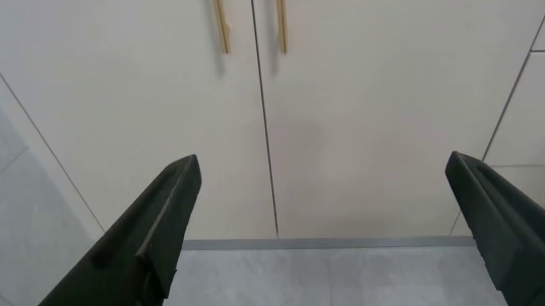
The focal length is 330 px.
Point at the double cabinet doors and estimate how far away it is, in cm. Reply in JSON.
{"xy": [271, 114], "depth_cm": 55.9}
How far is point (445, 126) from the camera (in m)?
0.58
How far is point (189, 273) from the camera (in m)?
0.84
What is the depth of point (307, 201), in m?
0.69
